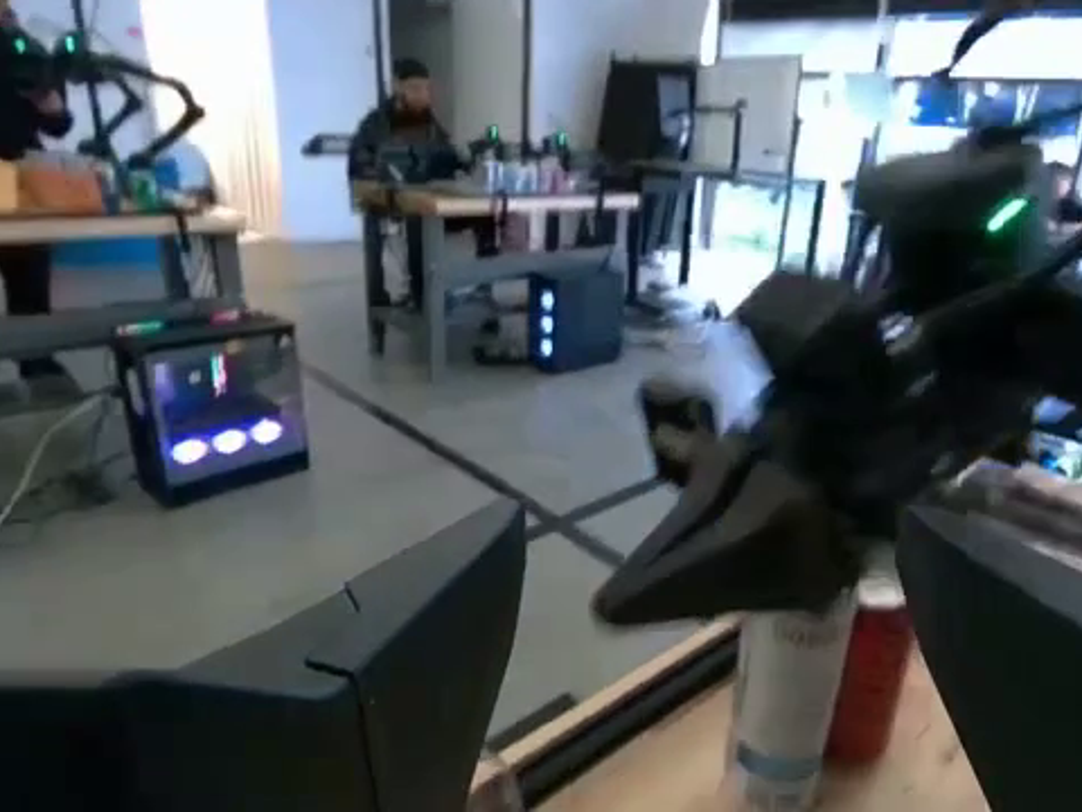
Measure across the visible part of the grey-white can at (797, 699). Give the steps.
Actual size ≈ 5.3 cm
Opposite edges: (735, 687), (833, 707)
Size in pixels = √((833 − 735)² + (707 − 687)²) = 100 px
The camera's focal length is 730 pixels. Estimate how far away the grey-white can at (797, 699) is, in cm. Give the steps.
Distance = focal length × actual size / size in pixels = 730 × 5.3 / 100 = 38.7 cm
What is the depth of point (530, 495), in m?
2.476
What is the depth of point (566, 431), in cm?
298.2
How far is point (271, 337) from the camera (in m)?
2.314
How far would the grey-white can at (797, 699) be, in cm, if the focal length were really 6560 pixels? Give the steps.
Distance = focal length × actual size / size in pixels = 6560 × 5.3 / 100 = 347.7 cm
